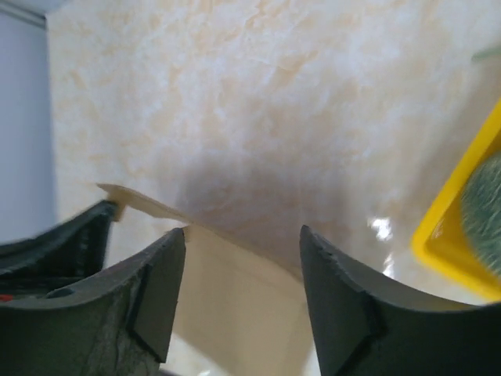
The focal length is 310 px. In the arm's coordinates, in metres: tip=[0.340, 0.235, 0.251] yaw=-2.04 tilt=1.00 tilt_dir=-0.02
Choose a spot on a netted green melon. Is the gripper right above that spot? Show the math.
Netted green melon: pixel (481, 197)
Spot straight below the gripper: (360, 206)
Offset right in the image: about 0.104 m
Offset up in the image: about 0.014 m
Image right, in the arm's axes = (cos(yaw), sin(yaw)) = (cos(-2.04), sin(-2.04)) = (-0.452, -0.892)
Image up, in the arm's axes = (-sin(yaw), cos(yaw)) = (0.892, -0.452)
Move = offset right * image right + offset up * image up = 0.104 * (-0.452, -0.892) + 0.014 * (0.892, -0.452) = (-0.035, -0.099) m
Goal = tip + move = (0.340, 0.235) + (-0.035, -0.099) = (0.305, 0.136) m
Distance to move = sqrt((-0.035)^2 + (-0.099)^2) = 0.105 m
Lined up (within 0.02 m)? 0.105 >= 0.02, so no
